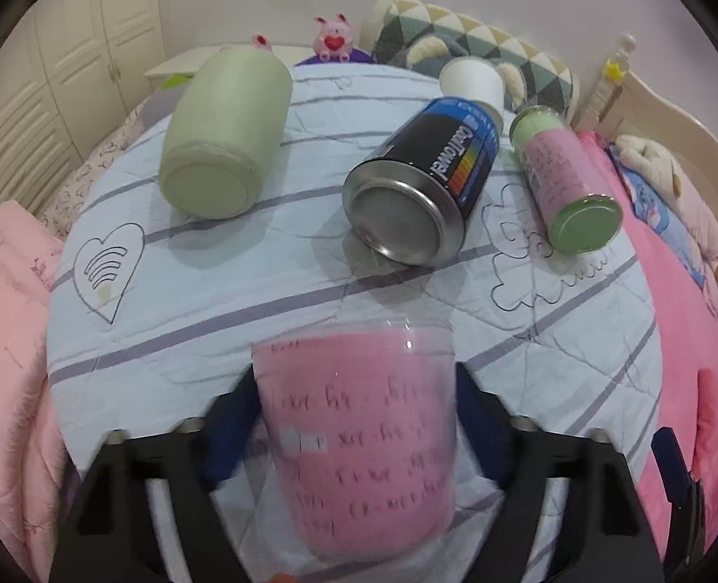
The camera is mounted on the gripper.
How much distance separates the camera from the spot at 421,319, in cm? Approximately 14.2cm.
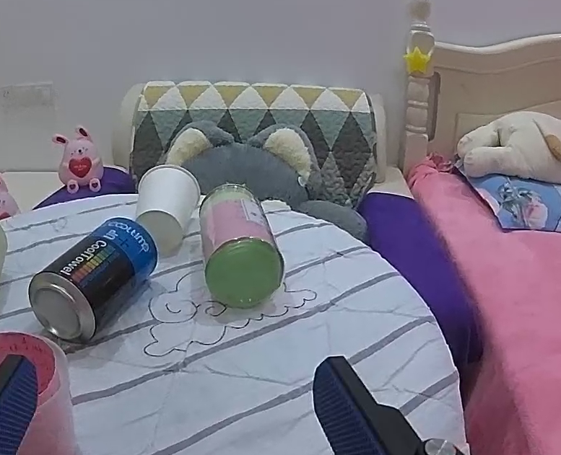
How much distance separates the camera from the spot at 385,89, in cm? Approximately 125.6cm.
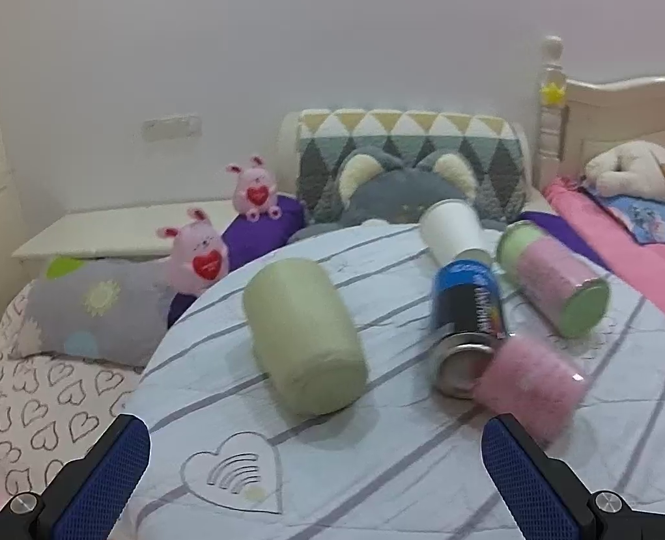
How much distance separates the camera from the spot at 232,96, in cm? Approximately 122.4cm.
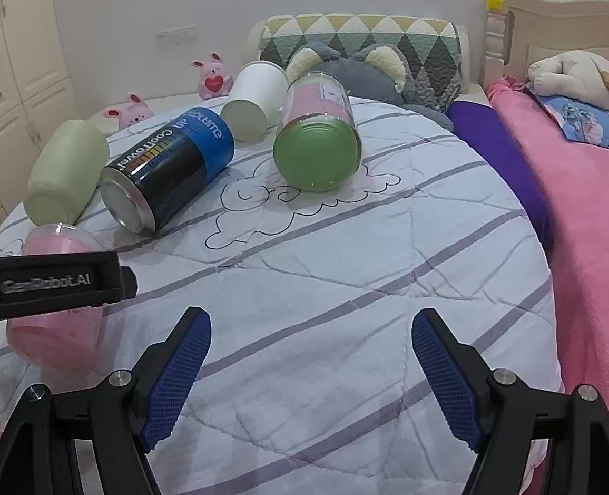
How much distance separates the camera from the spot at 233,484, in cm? Approximately 10.5cm.
